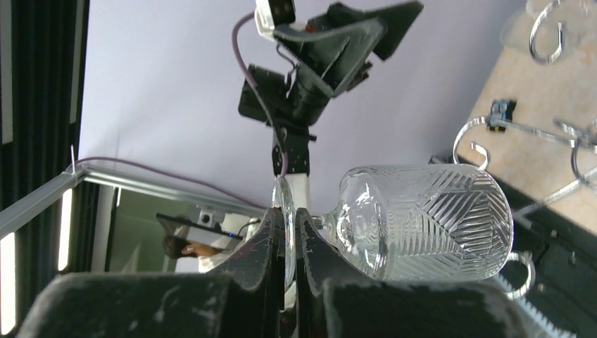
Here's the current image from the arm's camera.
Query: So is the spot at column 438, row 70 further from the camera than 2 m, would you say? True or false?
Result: False.
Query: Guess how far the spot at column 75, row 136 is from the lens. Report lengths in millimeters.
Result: ~2655 mm.
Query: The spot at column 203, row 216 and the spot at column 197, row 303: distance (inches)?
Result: ~33.6 in.
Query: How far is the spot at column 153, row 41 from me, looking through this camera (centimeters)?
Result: ~68.9 cm.
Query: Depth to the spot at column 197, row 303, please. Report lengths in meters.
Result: ~0.032 m.
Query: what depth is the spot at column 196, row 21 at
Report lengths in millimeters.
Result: ~682 mm.
